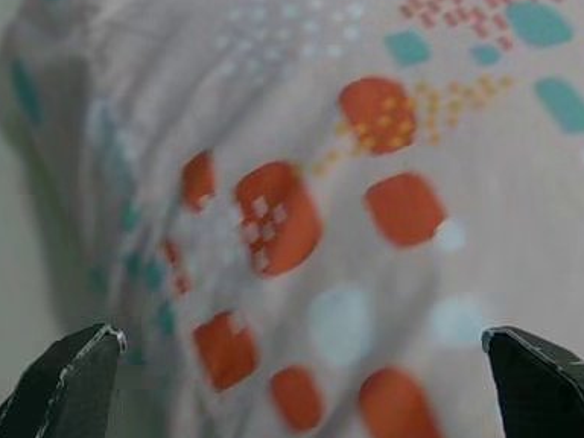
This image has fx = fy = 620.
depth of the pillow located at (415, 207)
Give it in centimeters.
20.1 centimeters
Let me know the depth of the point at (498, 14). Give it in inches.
9.6 inches
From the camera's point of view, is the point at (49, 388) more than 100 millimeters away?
no
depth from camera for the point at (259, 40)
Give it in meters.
0.242 meters
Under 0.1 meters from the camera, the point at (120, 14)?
no
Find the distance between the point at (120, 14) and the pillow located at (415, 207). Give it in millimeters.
150 millimeters
